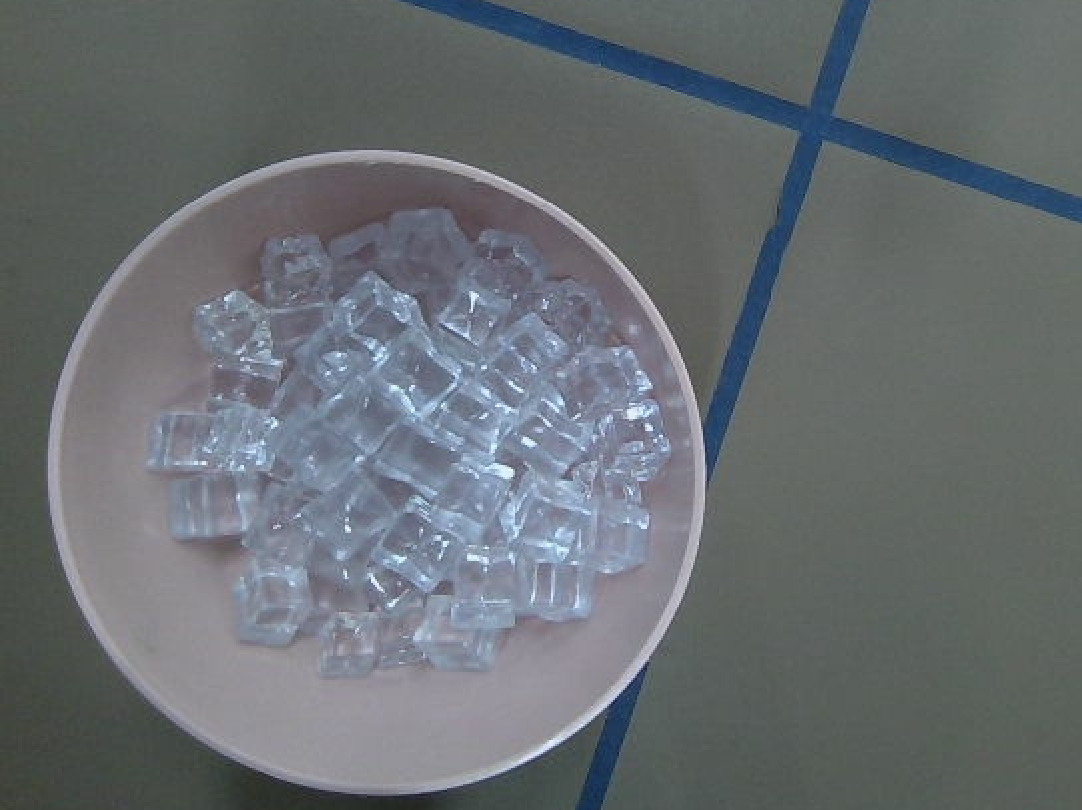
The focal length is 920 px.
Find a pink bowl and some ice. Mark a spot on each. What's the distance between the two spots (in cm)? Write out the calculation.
Pink bowl: at (406, 731), depth ~ 32.0 cm
Ice: at (210, 503), depth ~ 32.9 cm
Offset across the image ~ 10.6 cm
Depth offset = 32.9 - 32.0 = 0.9 cm
Straight-line distance = sqrt(offset across the image**2 + depth offset**2) = sqrt(10.6**2 + 0.9**2) = 10.6 cm
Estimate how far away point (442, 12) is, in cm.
36.7
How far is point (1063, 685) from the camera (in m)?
0.394
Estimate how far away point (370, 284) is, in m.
0.326
